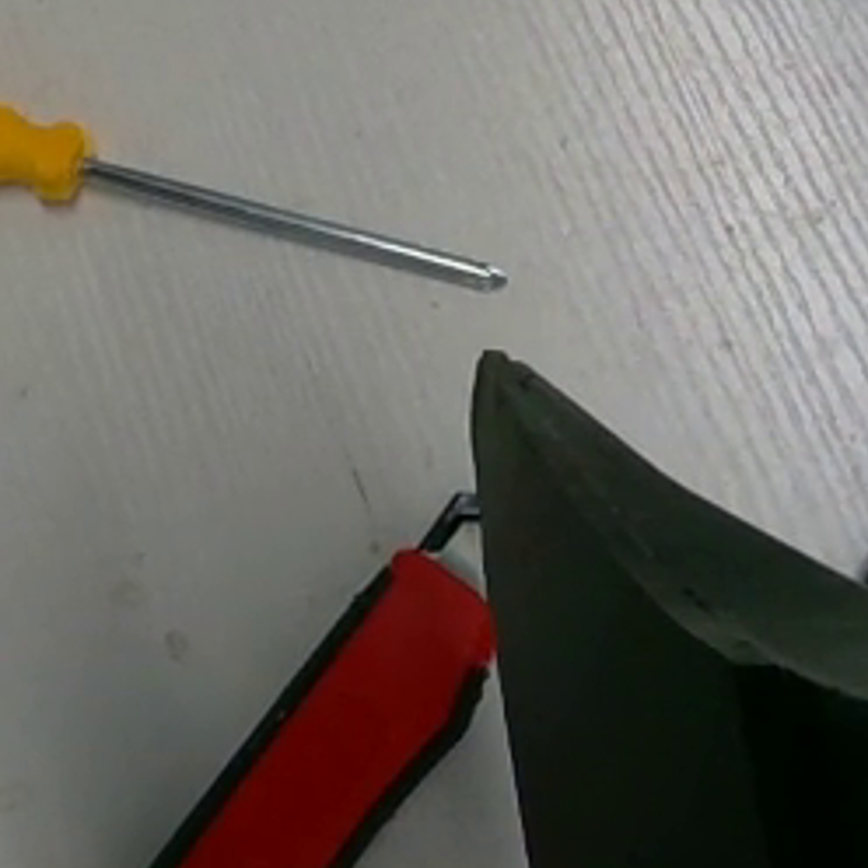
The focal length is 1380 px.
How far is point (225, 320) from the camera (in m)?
0.30
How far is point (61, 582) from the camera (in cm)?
30.2
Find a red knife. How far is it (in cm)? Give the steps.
Position in the image: (299, 852)
Endpoints: (231, 759), (367, 846)
Size in the image = sqrt((367 - 231)**2 + (846 - 759)**2) = 161 px
True size ~ 3.1 cm
Depth = focal length * true size / size in the image = 1380 * 3.1 / 161 = 26.6 cm
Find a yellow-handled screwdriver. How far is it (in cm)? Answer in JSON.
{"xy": [1, 145], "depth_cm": 30.4}
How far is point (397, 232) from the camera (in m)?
0.30
